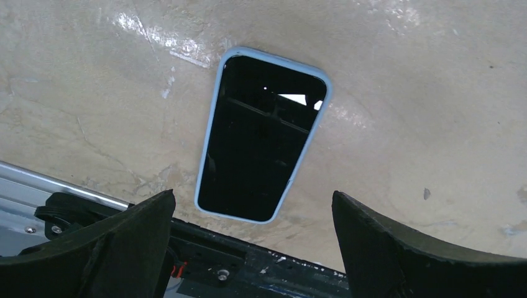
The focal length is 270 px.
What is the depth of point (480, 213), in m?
0.249
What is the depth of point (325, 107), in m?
0.181
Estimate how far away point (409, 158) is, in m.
0.216
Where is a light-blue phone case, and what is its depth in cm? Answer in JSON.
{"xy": [238, 51], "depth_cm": 16.2}
